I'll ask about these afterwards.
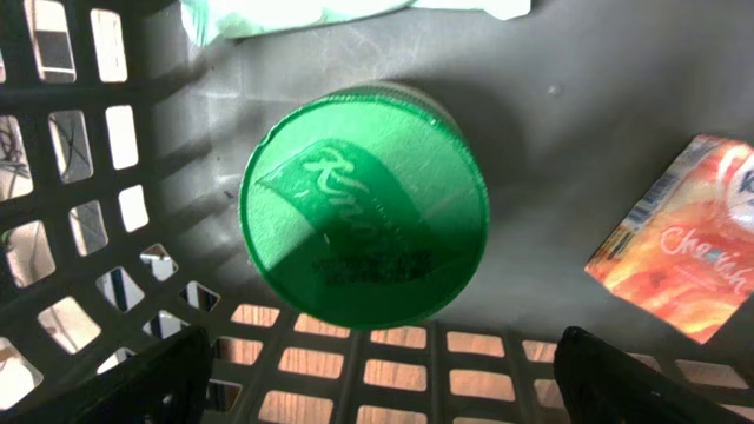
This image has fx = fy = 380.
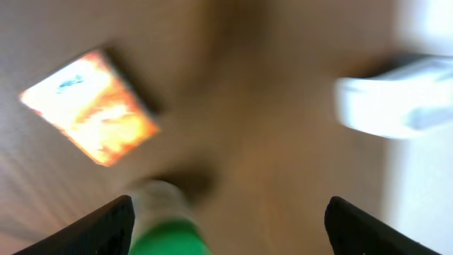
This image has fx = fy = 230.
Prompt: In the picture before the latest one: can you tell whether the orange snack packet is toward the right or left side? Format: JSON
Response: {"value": "right"}

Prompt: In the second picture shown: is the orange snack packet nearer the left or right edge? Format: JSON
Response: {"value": "left"}

